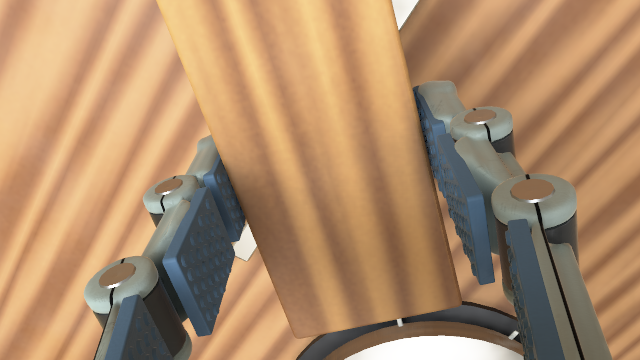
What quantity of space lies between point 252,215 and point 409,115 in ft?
0.189

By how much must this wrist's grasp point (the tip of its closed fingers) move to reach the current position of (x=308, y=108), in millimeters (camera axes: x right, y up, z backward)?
(-6, 16, 14)

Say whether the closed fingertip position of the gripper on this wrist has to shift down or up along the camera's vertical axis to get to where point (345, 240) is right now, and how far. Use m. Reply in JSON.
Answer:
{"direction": "down", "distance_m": 0.023}

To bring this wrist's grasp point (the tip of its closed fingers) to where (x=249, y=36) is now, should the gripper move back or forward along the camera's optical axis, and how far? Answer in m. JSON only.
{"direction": "back", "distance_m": 0.023}

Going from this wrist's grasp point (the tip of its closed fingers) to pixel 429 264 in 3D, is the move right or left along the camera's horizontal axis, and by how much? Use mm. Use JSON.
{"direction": "right", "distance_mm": 32}

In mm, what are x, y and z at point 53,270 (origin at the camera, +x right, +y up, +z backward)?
(-170, -58, -354)

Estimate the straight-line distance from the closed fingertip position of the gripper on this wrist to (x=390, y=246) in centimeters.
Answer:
3.2

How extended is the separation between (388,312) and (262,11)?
10.6 cm

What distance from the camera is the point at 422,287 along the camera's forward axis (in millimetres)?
184

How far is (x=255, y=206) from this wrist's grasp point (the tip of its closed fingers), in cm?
2.6

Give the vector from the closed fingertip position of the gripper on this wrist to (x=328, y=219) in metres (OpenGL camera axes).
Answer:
(0.000, -0.016, -0.001)

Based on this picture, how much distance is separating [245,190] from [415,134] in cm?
5.4

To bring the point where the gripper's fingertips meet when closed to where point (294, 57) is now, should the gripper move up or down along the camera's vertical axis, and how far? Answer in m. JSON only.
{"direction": "up", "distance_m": 0.029}

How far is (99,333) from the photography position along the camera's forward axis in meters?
0.379

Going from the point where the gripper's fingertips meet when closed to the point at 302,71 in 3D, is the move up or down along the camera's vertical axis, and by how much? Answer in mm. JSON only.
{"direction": "up", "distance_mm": 26}

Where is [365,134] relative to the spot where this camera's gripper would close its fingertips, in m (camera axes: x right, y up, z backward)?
(0.010, 0.009, 0.012)

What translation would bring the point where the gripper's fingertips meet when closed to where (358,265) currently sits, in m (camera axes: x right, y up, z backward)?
(0.009, -0.032, -0.009)

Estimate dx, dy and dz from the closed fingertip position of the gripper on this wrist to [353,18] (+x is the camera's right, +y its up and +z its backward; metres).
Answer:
(0.006, 0.039, 0.026)

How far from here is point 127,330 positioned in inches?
4.17

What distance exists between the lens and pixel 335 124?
16.0 cm
